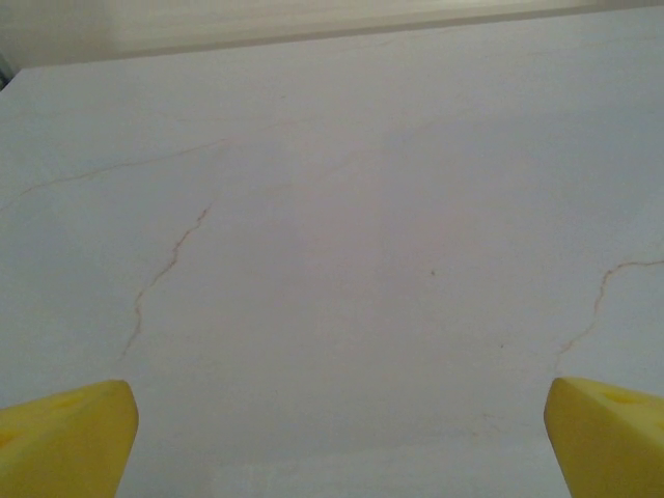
How far to the side of the end effector does the white slab located at (339, 253) lie? I need it in cm. Digits only. Use signs: + is right.
=> 0.1
What's the remaining forward stroke to the white slab located at (339, 253)? I need it in cm. Digits only.
=> 11.6
